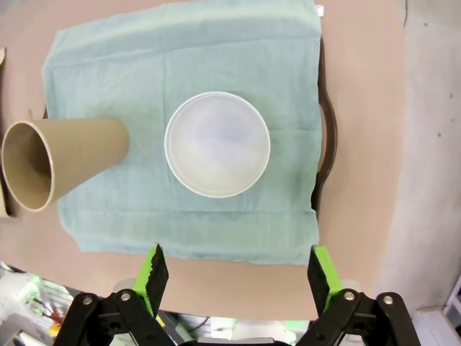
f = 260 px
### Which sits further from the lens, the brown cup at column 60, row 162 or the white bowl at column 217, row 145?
the white bowl

